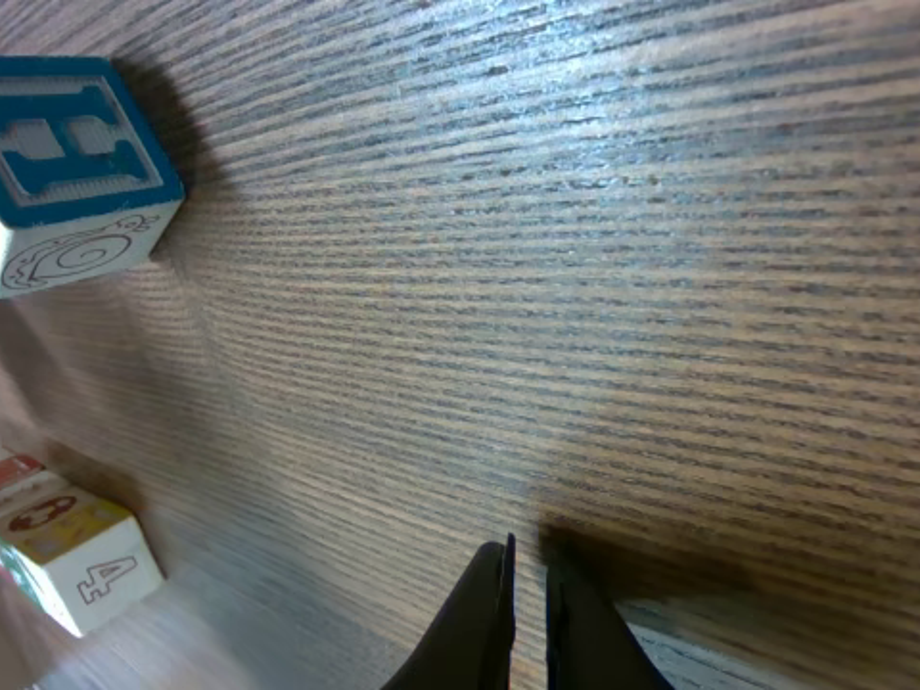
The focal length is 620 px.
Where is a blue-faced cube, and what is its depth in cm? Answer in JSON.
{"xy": [54, 192], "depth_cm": 10.1}
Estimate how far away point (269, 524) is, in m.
0.15
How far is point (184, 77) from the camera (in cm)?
10.3
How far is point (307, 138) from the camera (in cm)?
9.2
